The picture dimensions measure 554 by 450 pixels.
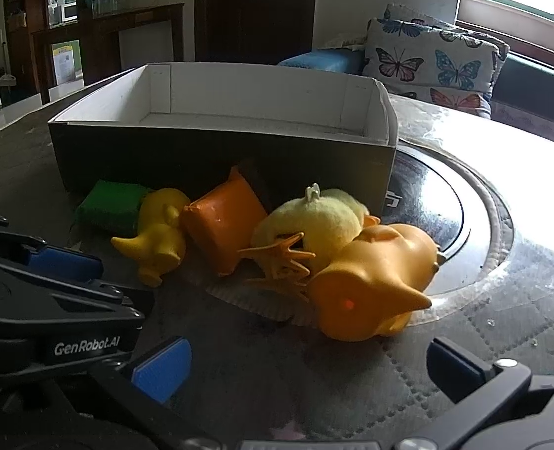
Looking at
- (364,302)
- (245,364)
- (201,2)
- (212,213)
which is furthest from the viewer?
(201,2)

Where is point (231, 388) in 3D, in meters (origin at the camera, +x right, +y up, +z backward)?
(-0.023, -0.078, -0.165)

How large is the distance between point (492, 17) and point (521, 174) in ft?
7.385

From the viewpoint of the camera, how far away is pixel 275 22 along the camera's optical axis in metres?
2.189

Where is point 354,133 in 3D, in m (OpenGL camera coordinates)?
(0.088, 0.108, -0.413)

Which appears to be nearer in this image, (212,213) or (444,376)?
(444,376)

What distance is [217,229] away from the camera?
21.3 cm

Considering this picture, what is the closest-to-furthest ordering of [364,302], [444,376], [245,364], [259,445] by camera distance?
[259,445], [444,376], [364,302], [245,364]

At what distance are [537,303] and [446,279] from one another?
7.2cm

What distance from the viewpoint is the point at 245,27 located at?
2.313 m

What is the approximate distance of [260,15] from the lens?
87.29 inches

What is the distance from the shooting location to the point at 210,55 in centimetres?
242.2

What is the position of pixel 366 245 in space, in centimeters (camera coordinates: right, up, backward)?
(4.3, -1.0, -17.6)

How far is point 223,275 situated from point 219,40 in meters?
2.626

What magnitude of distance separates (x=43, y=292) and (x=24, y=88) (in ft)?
15.502

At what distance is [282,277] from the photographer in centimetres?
19.2

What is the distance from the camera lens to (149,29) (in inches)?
93.77

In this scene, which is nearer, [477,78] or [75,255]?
[75,255]

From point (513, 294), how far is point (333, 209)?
0.142 m

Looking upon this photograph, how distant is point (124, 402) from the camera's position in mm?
66

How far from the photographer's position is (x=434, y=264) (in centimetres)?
19.1

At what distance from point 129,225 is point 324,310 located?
0.153 metres

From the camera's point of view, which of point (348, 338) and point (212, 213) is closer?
point (348, 338)
